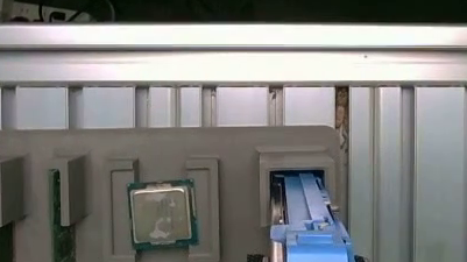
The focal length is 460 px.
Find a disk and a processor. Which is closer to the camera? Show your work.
Disk: pixel (308, 212), depth ≈ 17.3 cm
Processor: pixel (162, 213), depth ≈ 25.6 cm
Comparison: 17.3 < 25.6
Closer to the camera: disk
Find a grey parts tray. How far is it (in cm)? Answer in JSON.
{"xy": [227, 142], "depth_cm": 26.9}
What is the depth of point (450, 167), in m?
0.28
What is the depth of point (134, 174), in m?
0.26
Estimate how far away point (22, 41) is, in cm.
27.2
